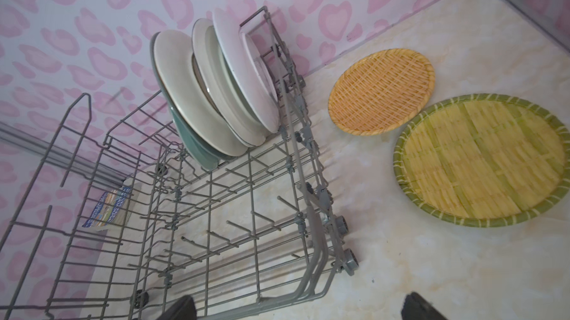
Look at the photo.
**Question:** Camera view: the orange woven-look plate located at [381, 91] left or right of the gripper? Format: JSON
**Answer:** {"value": "right"}

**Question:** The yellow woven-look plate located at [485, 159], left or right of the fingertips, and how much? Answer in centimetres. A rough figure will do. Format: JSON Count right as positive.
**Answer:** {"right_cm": 25}

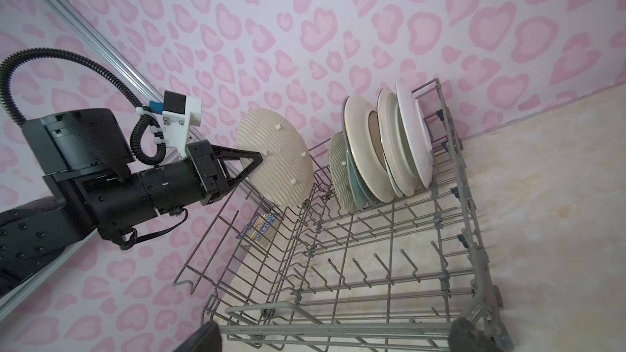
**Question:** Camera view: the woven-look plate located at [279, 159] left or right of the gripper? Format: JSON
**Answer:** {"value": "left"}

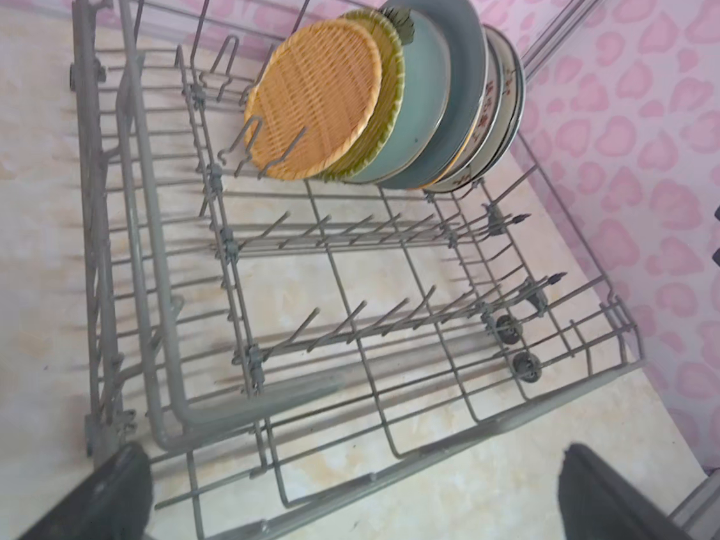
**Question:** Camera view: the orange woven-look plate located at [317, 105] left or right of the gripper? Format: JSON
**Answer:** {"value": "left"}

